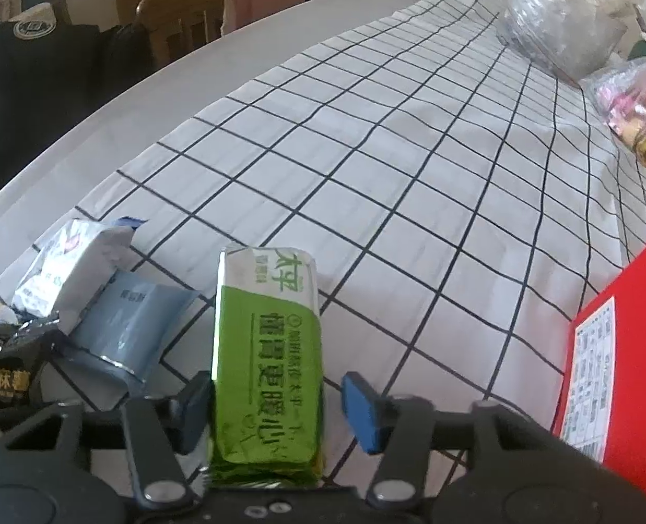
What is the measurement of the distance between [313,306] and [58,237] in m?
0.145

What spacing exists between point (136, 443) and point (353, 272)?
6.14 inches

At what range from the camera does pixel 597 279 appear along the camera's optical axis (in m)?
0.229

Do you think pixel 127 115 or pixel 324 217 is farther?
pixel 127 115

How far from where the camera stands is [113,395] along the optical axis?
0.150 m

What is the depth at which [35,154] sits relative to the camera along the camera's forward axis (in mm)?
438

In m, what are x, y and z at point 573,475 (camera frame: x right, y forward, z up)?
(0.047, 0.052, -0.037)

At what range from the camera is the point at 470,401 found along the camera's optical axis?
0.564ft

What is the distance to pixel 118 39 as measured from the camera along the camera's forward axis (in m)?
0.487

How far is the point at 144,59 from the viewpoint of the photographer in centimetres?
51.8

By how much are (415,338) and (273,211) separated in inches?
4.26

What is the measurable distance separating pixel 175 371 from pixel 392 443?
12.3 centimetres

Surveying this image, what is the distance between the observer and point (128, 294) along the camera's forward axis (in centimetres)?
15.9

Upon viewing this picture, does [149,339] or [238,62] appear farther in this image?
[238,62]

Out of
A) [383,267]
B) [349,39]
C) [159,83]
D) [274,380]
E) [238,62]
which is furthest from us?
[349,39]

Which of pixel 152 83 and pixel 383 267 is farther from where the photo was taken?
pixel 152 83

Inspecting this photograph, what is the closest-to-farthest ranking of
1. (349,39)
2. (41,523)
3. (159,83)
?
(41,523), (159,83), (349,39)

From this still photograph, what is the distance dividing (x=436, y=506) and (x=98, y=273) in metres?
0.167

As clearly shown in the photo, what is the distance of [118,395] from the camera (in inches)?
5.91

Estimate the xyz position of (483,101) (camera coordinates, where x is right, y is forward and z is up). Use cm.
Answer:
(16.7, 35.2, 16.5)

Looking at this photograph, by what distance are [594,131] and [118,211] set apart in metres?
0.495

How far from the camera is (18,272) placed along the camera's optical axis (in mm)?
179

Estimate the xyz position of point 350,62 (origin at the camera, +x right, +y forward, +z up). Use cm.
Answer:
(3.2, 36.2, 20.5)
